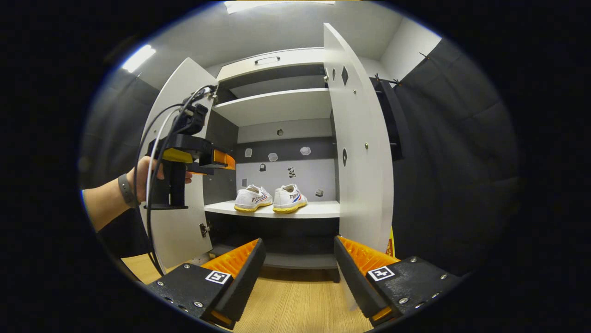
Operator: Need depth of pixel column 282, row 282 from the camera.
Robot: 14.6in
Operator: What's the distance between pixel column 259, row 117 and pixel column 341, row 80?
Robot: 19.6in
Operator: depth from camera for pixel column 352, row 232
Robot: 9.3in
